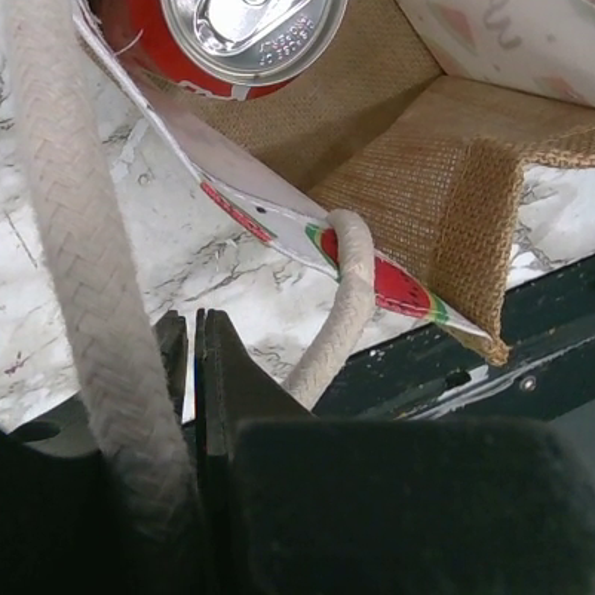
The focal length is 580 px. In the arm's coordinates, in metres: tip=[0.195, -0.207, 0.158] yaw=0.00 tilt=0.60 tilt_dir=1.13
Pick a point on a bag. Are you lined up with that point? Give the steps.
Bag: pixel (420, 149)
Spot straight below the gripper: (118, 191)
Offset right in the image: about 0.110 m
Offset up in the image: about 0.028 m
Image right, in the arm's axes = (cos(yaw), sin(yaw)) = (cos(0.00), sin(0.00)) = (1.000, 0.000)
Image up, in the arm's axes = (-sin(yaw), cos(yaw)) = (0.000, 1.000)
Move = offset right * image right + offset up * image up = 0.110 * (1.000, 0.000) + 0.028 * (0.000, 1.000) = (0.110, 0.028) m
New position = tip + move = (0.195, -0.207) + (0.110, 0.028) = (0.305, -0.179) m
Distance to move = sqrt(0.110^2 + 0.028^2) = 0.114 m
Lined up (within 0.02 m)? 0.114 >= 0.02, so no
